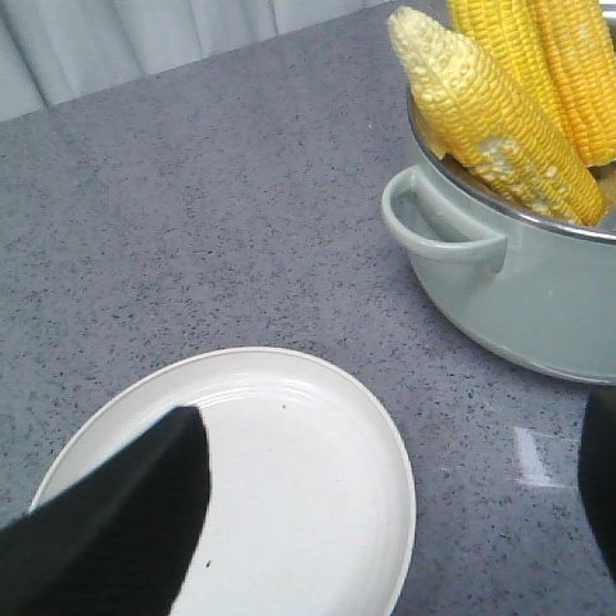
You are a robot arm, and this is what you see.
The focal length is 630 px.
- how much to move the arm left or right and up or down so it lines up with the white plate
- Left 4.3 cm and down 17.4 cm.
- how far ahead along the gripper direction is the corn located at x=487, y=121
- About 20.8 cm.
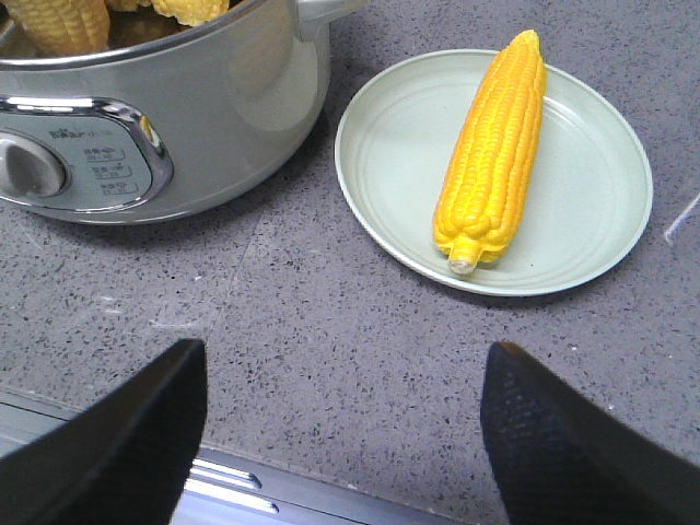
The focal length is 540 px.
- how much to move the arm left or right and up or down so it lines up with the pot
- Left 9.1 cm and up 2.9 cm.
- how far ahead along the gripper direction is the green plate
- About 23.8 cm.
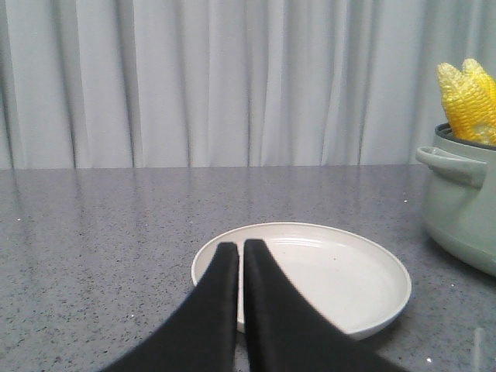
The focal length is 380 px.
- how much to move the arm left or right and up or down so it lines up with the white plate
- Right 11.2 cm and down 16.5 cm.
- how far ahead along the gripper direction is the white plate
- About 20.4 cm.
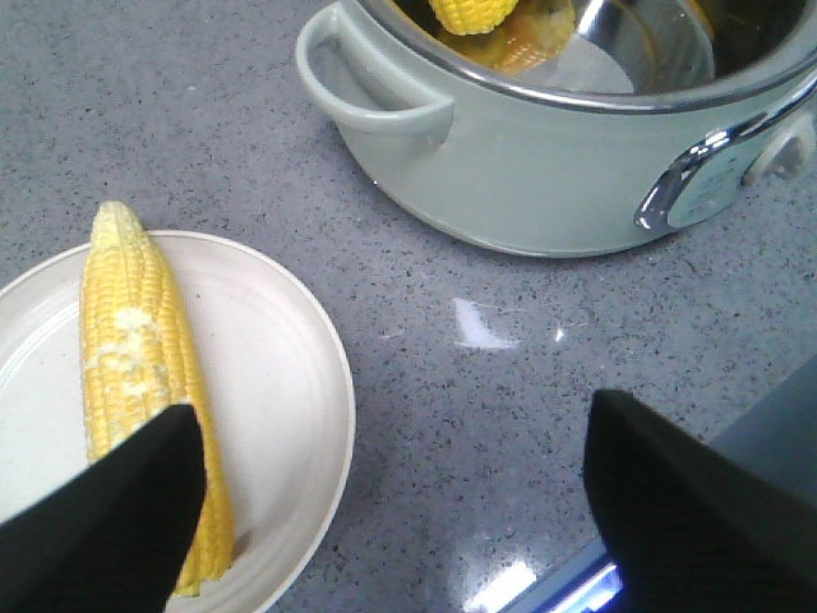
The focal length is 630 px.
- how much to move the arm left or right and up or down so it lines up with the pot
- Right 8.9 cm and up 2.8 cm.
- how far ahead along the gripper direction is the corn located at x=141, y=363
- About 14.0 cm.
